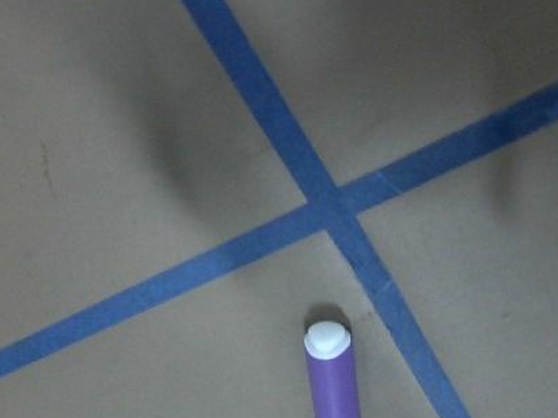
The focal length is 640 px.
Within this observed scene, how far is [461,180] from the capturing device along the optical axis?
0.595 feet

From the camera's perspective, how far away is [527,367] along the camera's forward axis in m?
0.206

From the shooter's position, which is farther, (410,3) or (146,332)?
(146,332)

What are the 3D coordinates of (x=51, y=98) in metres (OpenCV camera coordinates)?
(-0.064, -0.031, 0.187)

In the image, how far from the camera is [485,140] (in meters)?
0.175

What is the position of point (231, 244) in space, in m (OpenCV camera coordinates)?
(-0.015, 0.011, 0.200)

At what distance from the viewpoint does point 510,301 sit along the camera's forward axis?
0.196 meters

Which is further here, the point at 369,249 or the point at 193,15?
the point at 369,249

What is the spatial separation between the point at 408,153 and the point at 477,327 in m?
0.065

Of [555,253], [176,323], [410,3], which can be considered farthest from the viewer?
[176,323]

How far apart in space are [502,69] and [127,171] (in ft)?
0.360

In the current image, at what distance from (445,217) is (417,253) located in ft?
0.048

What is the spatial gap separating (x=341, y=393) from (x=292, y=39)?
112mm

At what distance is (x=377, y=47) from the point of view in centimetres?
16.9

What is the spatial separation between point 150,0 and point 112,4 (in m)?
0.011

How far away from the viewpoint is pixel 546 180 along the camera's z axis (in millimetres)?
178

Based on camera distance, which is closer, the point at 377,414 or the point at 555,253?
the point at 555,253

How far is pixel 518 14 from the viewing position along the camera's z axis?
0.161 m

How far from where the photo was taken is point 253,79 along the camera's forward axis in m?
0.177

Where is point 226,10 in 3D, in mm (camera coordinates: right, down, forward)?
(-14, -51, 170)

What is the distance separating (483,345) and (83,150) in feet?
0.459

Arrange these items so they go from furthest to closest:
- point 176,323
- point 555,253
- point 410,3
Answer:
point 176,323, point 555,253, point 410,3

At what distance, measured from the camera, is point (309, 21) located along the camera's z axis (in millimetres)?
168
